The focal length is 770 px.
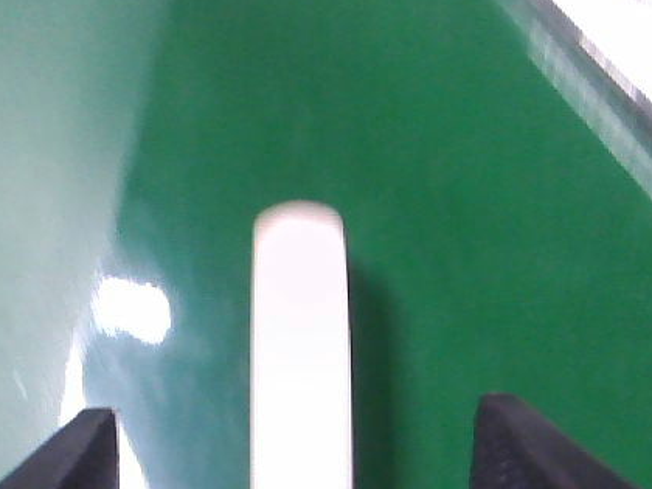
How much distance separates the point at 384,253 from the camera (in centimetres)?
37.0

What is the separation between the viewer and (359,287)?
0.36 metres

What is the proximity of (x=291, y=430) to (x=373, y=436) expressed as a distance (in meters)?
0.07

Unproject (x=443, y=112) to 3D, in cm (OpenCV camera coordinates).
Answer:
(6.0, -6.7, 39.8)

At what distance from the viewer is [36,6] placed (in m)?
0.44

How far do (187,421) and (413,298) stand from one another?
0.12 metres

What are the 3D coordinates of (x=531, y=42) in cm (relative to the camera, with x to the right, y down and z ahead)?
(10.7, -10.5, 41.1)

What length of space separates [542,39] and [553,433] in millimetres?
340

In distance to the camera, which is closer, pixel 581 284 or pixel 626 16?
pixel 581 284

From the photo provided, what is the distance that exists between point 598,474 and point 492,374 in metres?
0.25

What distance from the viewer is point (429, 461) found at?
332 millimetres

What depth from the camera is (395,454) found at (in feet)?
1.10

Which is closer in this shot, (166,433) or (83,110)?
(166,433)

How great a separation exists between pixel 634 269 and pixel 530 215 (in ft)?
0.17

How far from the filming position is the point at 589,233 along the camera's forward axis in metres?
0.37

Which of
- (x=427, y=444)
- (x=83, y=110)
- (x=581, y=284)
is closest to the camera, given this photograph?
(x=427, y=444)

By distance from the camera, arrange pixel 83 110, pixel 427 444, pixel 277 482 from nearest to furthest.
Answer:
pixel 277 482
pixel 427 444
pixel 83 110

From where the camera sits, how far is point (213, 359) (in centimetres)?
35.2

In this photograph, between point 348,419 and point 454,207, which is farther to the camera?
point 454,207

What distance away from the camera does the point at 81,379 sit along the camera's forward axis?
0.35 meters

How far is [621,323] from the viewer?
35.1 cm

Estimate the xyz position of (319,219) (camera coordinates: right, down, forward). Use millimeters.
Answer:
(-3, -10, 314)

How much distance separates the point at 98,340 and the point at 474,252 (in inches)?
7.18
